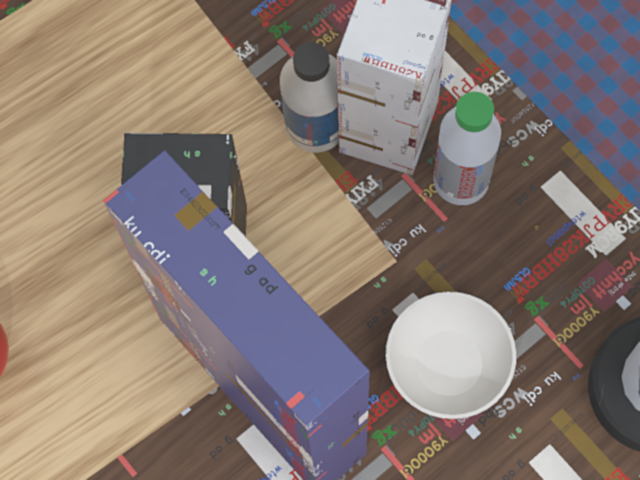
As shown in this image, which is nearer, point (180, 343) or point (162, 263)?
point (162, 263)

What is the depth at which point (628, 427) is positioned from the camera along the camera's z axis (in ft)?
4.000

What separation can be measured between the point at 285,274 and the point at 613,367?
292mm

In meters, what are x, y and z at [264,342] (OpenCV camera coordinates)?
(-0.036, 0.066, 0.964)

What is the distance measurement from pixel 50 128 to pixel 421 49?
0.387 metres

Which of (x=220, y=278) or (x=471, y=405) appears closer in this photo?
(x=220, y=278)

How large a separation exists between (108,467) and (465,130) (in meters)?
0.412

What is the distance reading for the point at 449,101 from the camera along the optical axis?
4.432 ft

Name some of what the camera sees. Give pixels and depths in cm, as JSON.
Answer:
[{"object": "box", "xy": [390, 79], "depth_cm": 115.2}]

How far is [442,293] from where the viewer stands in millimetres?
1259

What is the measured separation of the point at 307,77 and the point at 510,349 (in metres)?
0.283

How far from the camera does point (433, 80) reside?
4.046ft

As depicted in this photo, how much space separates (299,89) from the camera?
1235 millimetres

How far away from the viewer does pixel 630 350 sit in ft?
4.066

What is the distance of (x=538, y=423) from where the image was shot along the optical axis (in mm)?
1257

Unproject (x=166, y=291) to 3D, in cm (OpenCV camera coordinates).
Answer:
(-11.1, 3.7, 107.6)

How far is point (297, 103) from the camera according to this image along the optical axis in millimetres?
1245

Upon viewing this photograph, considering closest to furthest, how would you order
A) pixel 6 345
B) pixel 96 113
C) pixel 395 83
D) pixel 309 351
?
1. pixel 309 351
2. pixel 395 83
3. pixel 6 345
4. pixel 96 113
